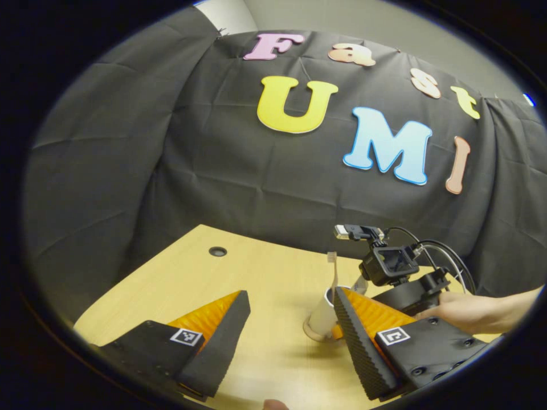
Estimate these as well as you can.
[request] what depth is the coaster @ 306,331 at
[reply] around 284 millimeters
[request] Find the difference in distance from the camera, the spot at pixel 241,85 versus the spot at pixel 198,246.
[reply] around 191 millimeters
[request] What depth would a depth sensor at the camera report for the spot at pixel 335,238?
[reply] around 746 millimeters
[request] Distance between the spot at pixel 335,238 and the coaster @ 306,331 please
[reply] around 524 millimeters
[request] From the camera, how far is the spot at pixel 313,162?
[reply] around 728 millimeters
[request] At what distance from the camera does the spot at pixel 331,317 appear?
[reply] around 248 millimeters
